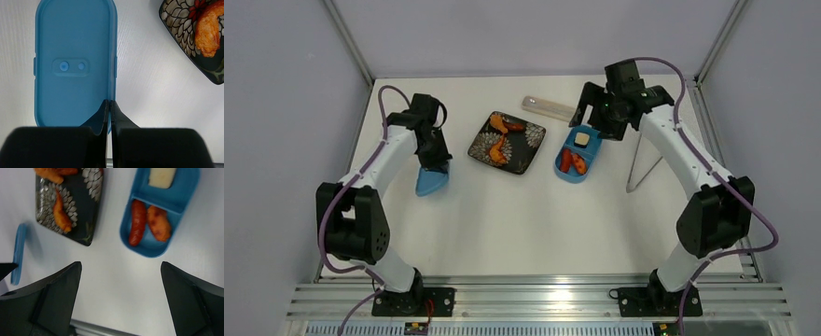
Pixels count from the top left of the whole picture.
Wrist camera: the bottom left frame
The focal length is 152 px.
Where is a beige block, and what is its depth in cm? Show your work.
Position in the image: (162, 173)
Endpoints: (150, 171), (174, 177)
Span in the image = √((174 - 150)² + (177 - 171)²) = 25 px
Real span ≈ 4.2 cm
Depth = focal length × real span / span in the image = 152 × 4.2 / 25 = 25.5 cm
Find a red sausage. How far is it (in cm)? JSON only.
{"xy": [137, 222], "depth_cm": 29.6}
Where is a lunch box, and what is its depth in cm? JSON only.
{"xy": [126, 233], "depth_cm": 31.8}
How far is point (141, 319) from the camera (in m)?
0.411
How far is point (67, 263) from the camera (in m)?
0.463
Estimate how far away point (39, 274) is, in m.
0.543
